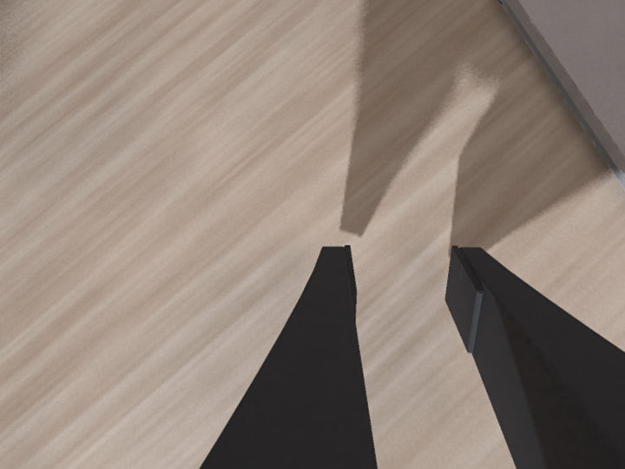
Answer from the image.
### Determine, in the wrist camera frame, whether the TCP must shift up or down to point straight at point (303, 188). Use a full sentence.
The gripper, to aim squarely at point (303, 188), must move in the image up.

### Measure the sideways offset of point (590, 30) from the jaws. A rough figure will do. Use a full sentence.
The lateral shift required before the jaws line up with point (590, 30) is 0.06 m right.

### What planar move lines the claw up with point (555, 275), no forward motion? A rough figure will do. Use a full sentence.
Lining the jaws up with point (555, 275) requires a translation of 0.04 m right and 0.00 m down.

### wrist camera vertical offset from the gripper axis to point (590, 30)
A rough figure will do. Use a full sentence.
In the gripper's own frame, point (590, 30)'s up/down displacement from the approach line is 0.06 m up.

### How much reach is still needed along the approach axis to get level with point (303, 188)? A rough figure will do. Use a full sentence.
Measured along the approach axis, the fingertips are short of point (303, 188) by 0.04 m.

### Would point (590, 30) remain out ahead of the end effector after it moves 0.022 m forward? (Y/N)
Y.

